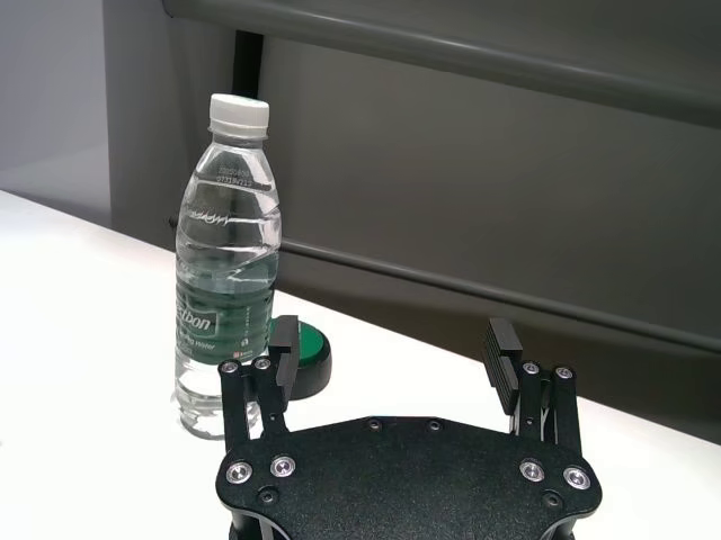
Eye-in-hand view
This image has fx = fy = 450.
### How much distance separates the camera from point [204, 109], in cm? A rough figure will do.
80

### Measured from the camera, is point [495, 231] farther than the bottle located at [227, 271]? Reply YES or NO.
YES

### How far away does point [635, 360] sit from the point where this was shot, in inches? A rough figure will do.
36

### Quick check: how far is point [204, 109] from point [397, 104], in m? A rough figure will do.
0.35

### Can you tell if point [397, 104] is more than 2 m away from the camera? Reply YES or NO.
NO

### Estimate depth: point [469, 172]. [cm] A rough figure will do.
85

